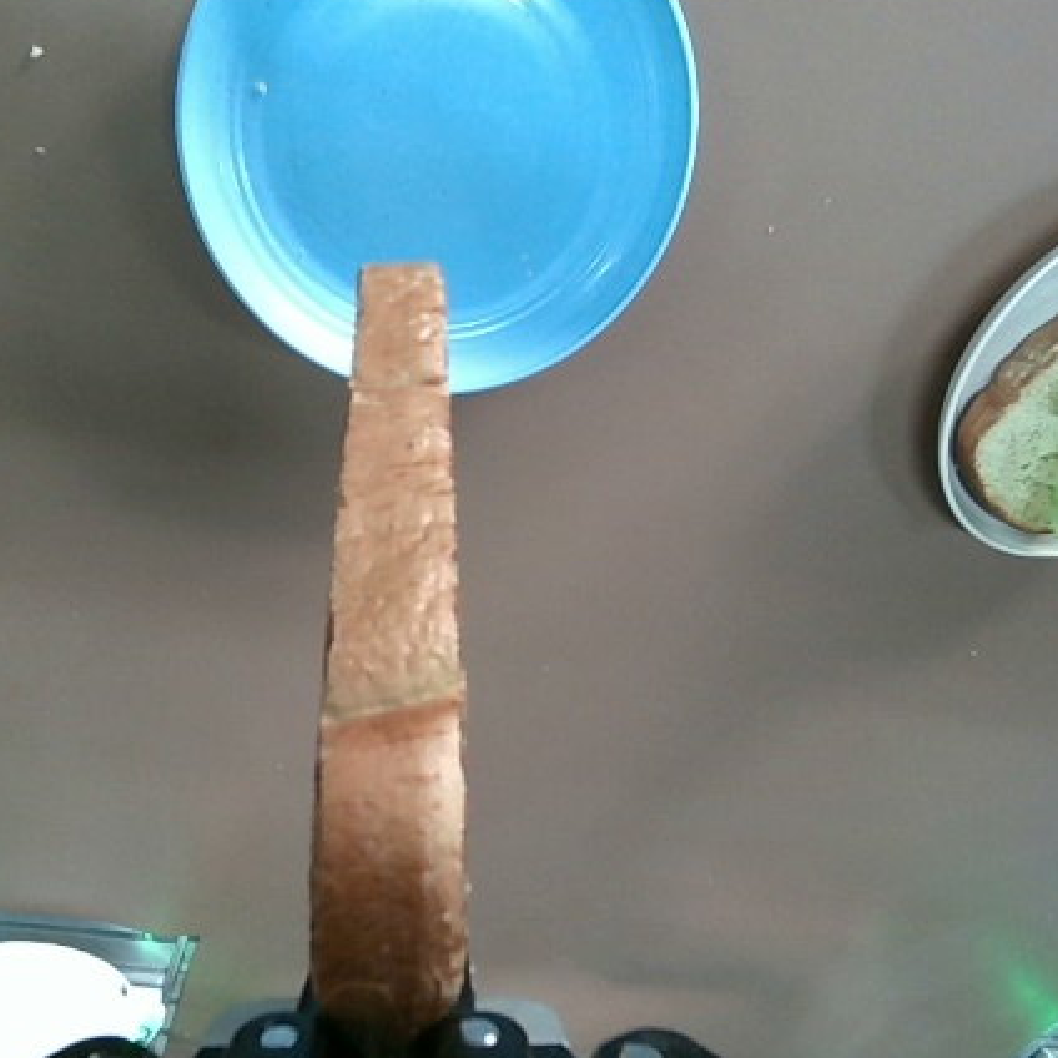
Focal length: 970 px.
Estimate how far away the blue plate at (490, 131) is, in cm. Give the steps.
True size: about 19.5 cm
Edge pixels: (185, 187), (687, 187)
Size in pixels = 687 - 185 = 502 px
Depth = focal length * true size / size in pixels = 970 * 19.5 / 502 = 37.7 cm
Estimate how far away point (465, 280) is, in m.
0.413
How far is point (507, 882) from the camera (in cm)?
67.4
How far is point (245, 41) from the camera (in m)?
0.347
